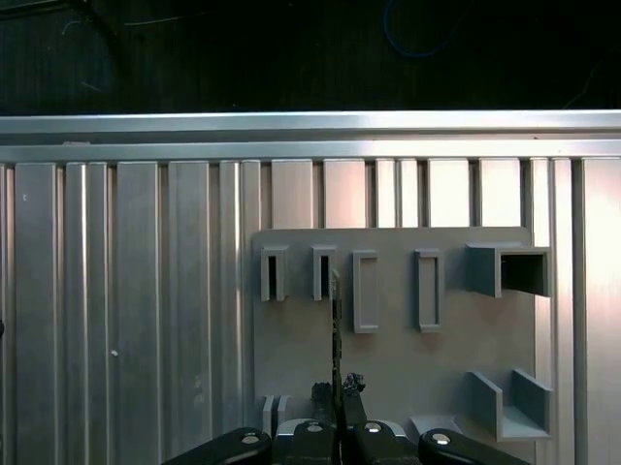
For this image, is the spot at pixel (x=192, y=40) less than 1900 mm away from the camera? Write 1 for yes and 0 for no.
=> 1
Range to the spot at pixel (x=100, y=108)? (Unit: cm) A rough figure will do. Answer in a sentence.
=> The range from the camera to the spot at pixel (x=100, y=108) is 107 cm.
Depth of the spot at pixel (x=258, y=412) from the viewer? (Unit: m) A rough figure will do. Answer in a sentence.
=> The spot at pixel (x=258, y=412) is at a depth of 0.29 m.
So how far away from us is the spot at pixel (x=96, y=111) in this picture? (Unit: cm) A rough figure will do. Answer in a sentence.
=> The depth of the spot at pixel (x=96, y=111) is 107 cm.
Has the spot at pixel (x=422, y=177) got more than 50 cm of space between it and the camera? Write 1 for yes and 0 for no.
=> 0
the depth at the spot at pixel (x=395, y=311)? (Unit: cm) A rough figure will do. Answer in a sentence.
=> The range from the camera to the spot at pixel (x=395, y=311) is 28 cm.
